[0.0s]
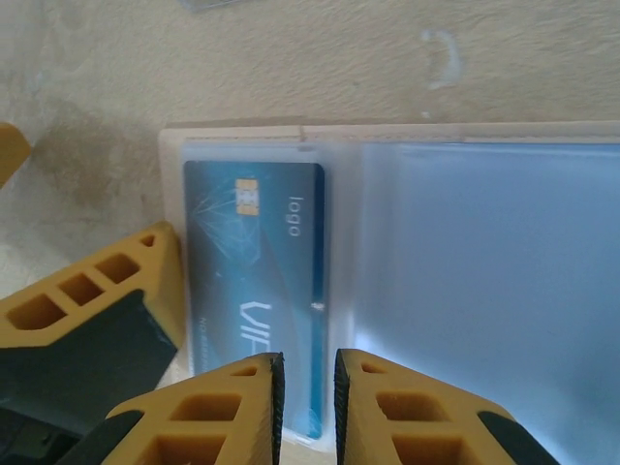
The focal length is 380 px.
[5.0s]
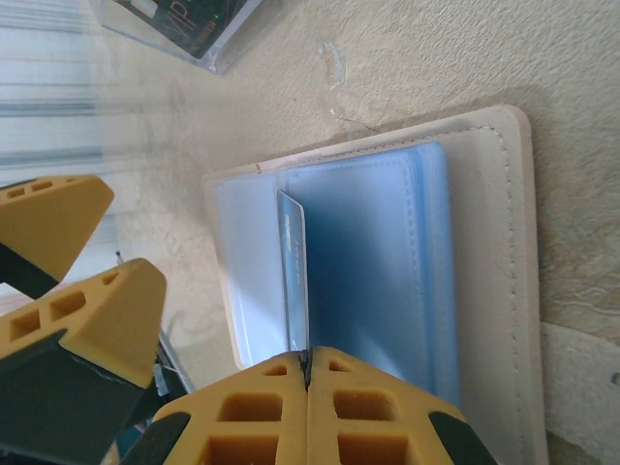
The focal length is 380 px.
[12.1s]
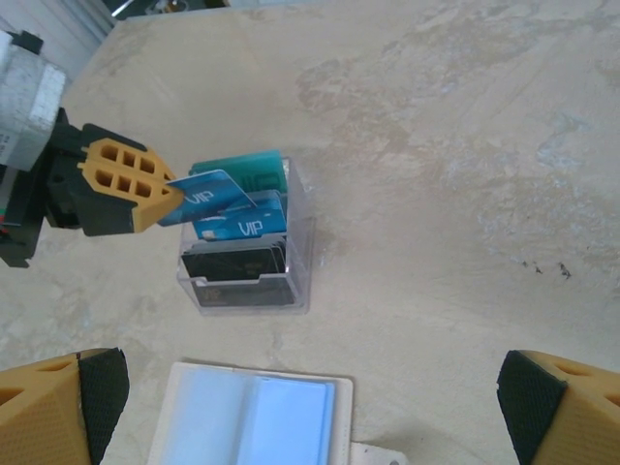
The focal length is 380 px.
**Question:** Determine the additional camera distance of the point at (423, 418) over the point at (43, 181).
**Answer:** 4.4 centimetres

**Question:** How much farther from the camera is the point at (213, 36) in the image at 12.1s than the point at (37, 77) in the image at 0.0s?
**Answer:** 41.1 centimetres

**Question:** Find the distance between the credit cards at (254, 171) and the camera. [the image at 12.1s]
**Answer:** 32.5 centimetres

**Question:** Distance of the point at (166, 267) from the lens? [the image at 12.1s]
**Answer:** 39.5 centimetres

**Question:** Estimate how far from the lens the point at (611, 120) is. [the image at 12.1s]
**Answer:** 31.0 centimetres

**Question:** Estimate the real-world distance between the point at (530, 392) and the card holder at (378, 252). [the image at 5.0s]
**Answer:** 4.5 centimetres

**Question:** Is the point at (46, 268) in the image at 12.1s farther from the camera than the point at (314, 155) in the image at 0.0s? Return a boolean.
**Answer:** true

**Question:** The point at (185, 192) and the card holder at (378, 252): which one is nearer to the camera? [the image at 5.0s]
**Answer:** the card holder at (378, 252)

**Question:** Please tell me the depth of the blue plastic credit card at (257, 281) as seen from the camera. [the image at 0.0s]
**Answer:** 12.3 centimetres

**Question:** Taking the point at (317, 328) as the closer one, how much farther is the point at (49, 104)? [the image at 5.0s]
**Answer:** 43.7 centimetres

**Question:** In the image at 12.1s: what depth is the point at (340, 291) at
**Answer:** 32.0 centimetres

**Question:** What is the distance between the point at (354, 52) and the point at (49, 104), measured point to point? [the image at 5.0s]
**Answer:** 62.9 centimetres

